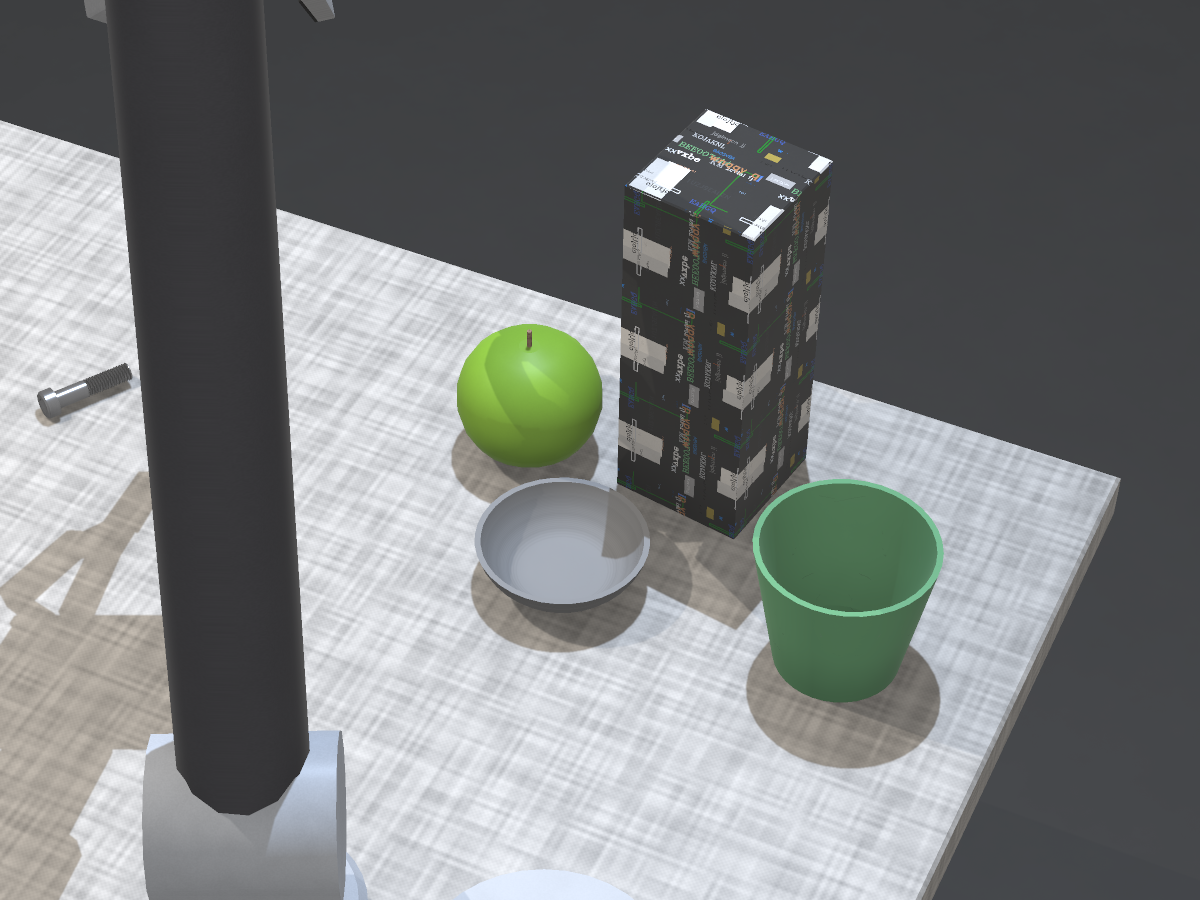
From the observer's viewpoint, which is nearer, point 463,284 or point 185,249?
point 185,249

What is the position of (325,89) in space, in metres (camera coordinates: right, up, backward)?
(-0.279, 0.366, -2.807)

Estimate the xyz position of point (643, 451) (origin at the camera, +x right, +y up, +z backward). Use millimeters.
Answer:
(22, -1, -1414)

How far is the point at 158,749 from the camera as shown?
114.5 cm

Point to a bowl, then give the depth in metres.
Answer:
[562,544], 1.406 metres

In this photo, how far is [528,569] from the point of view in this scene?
1393 millimetres

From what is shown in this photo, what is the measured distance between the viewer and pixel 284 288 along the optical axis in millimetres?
1551

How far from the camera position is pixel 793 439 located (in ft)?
4.691

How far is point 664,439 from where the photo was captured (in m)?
1.399

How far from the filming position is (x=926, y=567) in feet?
4.334

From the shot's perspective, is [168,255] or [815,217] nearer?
[168,255]

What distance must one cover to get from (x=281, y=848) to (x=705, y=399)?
35.0 cm

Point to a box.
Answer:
(720, 319)

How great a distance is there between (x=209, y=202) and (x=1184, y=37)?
6.812 feet

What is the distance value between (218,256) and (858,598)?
48.1cm

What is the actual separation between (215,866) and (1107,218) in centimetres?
172.1

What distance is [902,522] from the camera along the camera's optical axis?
1.336 meters

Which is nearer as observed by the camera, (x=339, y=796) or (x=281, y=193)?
(x=339, y=796)

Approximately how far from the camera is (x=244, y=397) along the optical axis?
3.386ft
